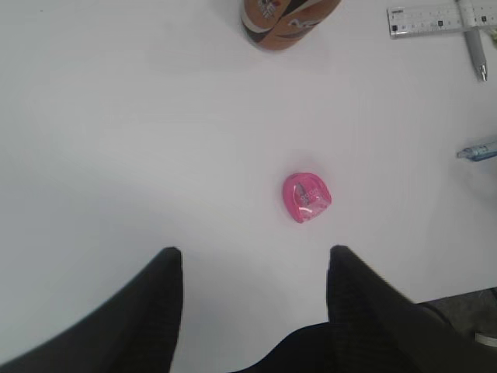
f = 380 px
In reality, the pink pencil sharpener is 0.039 m wide.
